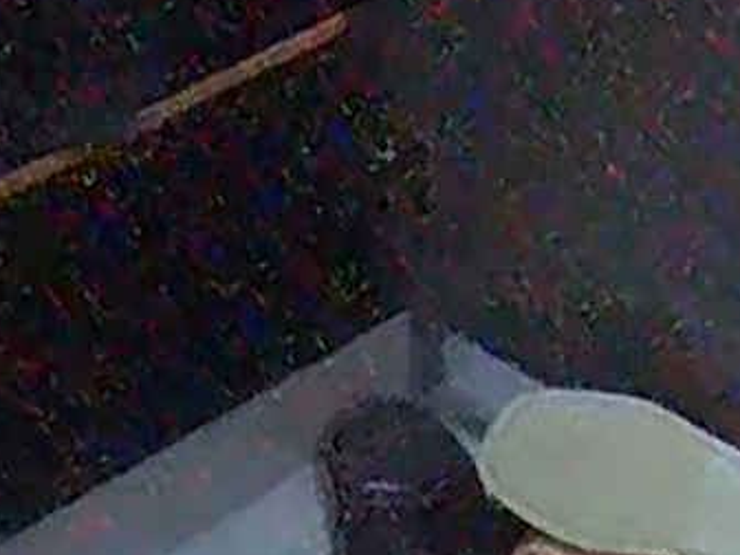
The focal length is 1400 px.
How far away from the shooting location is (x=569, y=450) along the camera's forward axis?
78.7cm

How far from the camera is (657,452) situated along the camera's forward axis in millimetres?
782

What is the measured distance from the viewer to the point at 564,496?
792 millimetres

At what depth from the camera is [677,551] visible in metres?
0.785

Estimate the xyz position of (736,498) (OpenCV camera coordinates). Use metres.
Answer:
(0.207, 0.125, 0.777)

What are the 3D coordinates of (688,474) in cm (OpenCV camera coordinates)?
(18.0, 11.2, 78.1)

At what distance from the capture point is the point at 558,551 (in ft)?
2.610

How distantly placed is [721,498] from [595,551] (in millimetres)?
77

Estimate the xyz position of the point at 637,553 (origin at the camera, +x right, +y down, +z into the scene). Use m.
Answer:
(0.152, 0.158, 0.787)

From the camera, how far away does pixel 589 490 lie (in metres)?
0.790

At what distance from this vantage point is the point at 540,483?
2.594ft

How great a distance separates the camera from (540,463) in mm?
791

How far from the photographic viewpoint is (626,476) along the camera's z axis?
0.785 m
